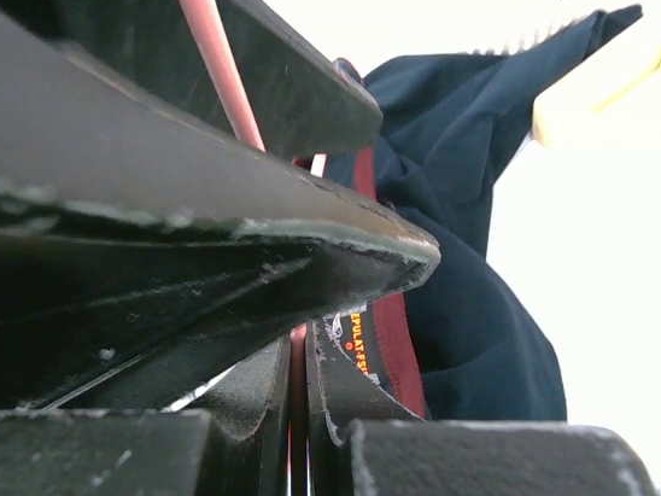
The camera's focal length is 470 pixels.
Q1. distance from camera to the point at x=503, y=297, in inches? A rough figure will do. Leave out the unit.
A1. 11

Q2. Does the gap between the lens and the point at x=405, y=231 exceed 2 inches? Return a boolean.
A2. true

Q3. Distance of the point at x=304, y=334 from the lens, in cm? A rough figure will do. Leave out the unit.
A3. 12

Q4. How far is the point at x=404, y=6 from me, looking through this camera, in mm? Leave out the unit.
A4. 453

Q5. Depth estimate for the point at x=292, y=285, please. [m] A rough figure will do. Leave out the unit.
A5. 0.07

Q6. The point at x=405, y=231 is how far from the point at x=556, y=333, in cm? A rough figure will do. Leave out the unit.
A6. 28

